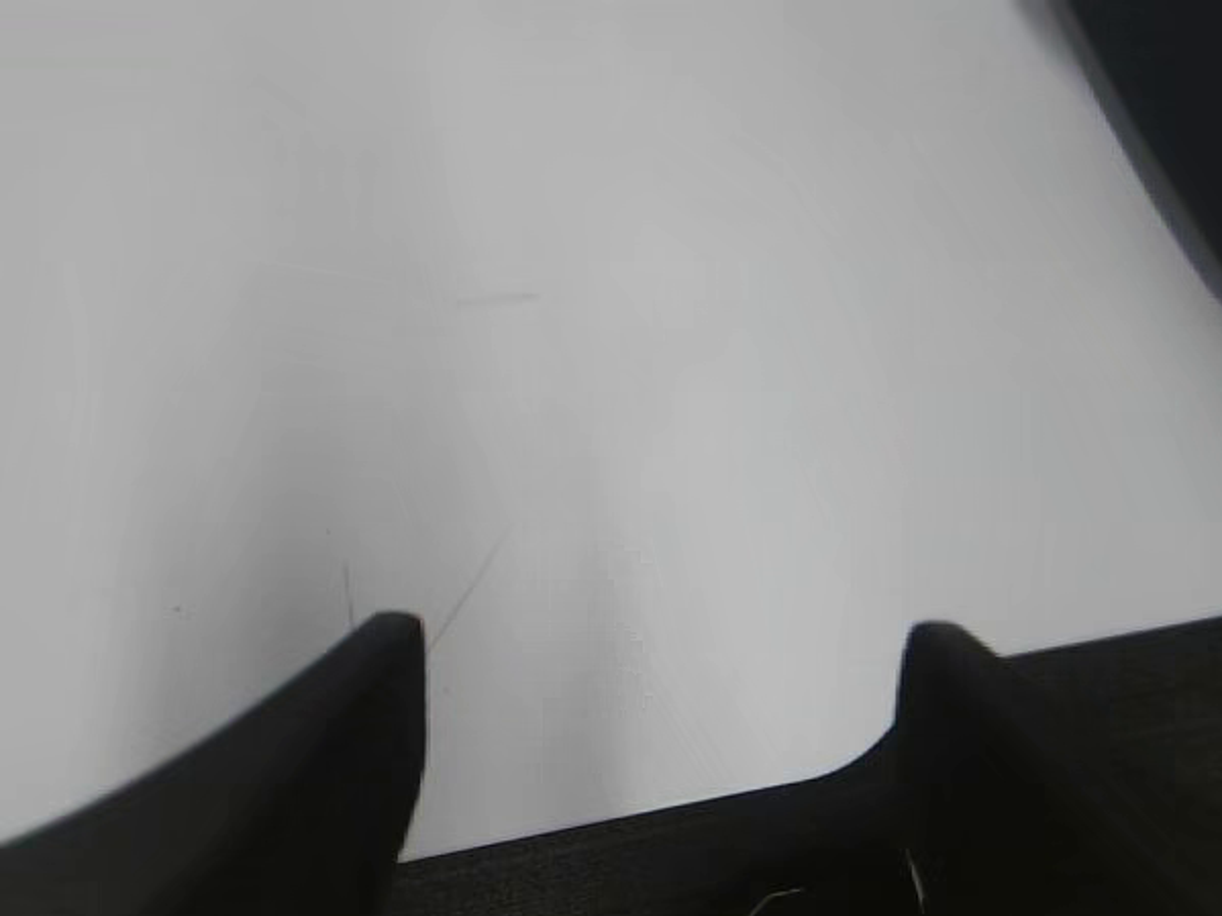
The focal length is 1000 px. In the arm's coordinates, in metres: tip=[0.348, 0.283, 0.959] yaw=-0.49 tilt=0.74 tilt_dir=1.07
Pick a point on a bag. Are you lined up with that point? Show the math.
Bag: pixel (1204, 123)
Spot straight below the gripper: (654, 812)
Gap right in the image ≈ 0.212 m
Gap up in the image ≈ 0.256 m
Image right, in the arm's axes = (cos(yaw), sin(yaw)) = (cos(-0.49), sin(-0.49)) = (0.882, -0.471)
Image up, in the arm's axes = (-sin(yaw), cos(yaw)) = (0.471, 0.882)
Move = gap right × image right + gap up × image up = 0.212 × (0.882, -0.471) + 0.256 × (0.471, 0.882) = (0.308, 0.126) m
Target = tip + move = (0.348, 0.283) + (0.308, 0.126) = (0.656, 0.409) m
Length of the move = √(0.308² + 0.126²) = 0.333 m
Lined up (within 0.02 m)? 0.333 ≥ 0.02, so no
